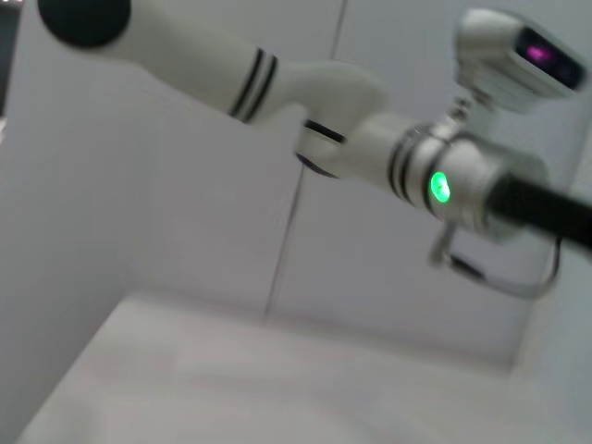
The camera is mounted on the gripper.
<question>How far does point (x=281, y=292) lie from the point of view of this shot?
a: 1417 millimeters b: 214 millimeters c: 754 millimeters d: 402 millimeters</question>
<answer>c</answer>
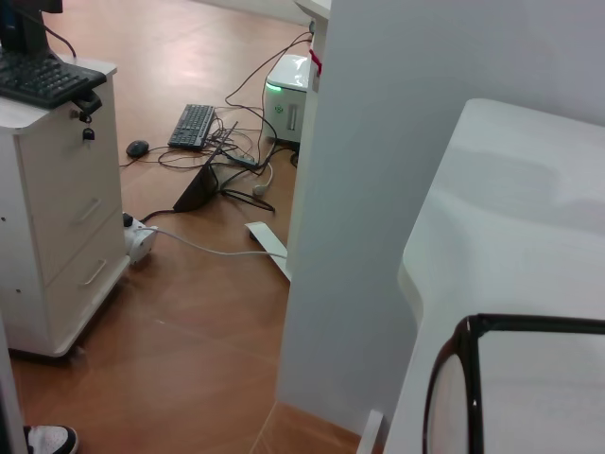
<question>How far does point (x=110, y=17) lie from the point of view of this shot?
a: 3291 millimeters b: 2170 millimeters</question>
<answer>a</answer>
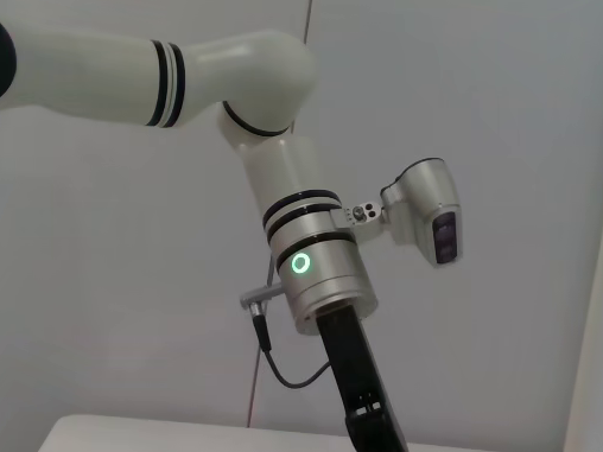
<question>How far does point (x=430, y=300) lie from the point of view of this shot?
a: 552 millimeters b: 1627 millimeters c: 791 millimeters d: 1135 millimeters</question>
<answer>c</answer>
